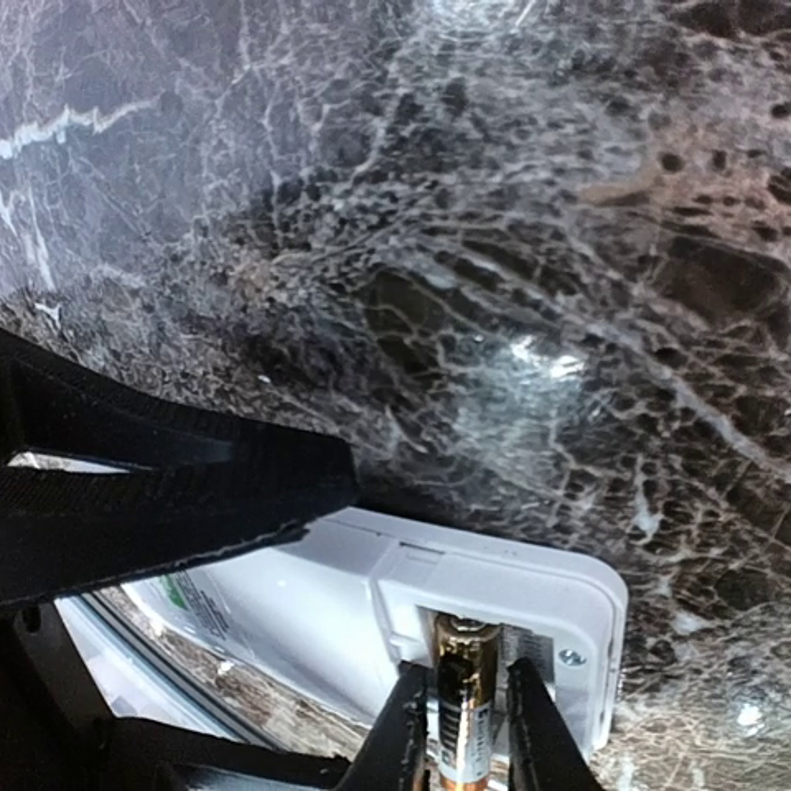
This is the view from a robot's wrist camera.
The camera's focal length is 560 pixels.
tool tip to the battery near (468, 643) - 2.0 centimeters
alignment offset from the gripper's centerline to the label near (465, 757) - Left by 0.0 centimeters and down by 1.1 centimeters
